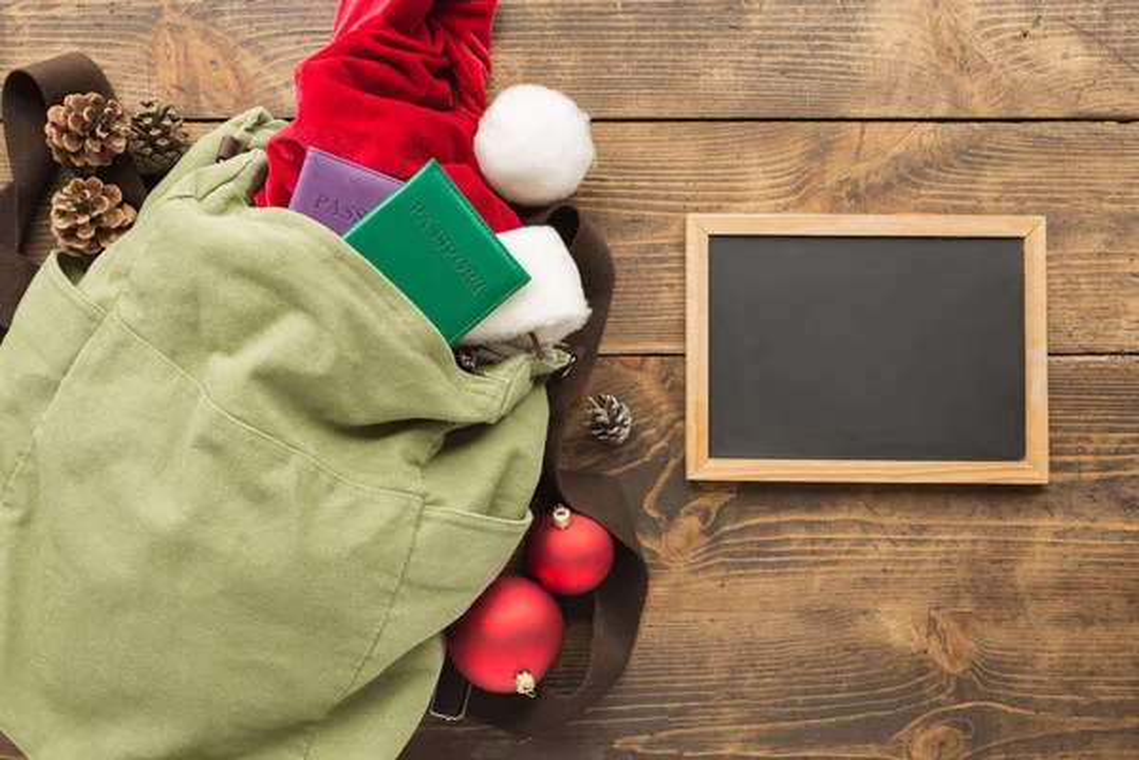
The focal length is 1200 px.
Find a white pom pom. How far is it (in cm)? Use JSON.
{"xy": [534, 145], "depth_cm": 75.1}
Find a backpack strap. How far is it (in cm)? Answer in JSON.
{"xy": [587, 502], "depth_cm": 79.8}
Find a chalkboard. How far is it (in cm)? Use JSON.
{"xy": [868, 348], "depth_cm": 81.3}
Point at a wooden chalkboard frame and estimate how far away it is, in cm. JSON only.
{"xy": [864, 466], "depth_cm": 81.2}
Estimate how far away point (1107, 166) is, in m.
0.832
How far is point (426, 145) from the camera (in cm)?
76.8
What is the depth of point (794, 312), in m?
0.813
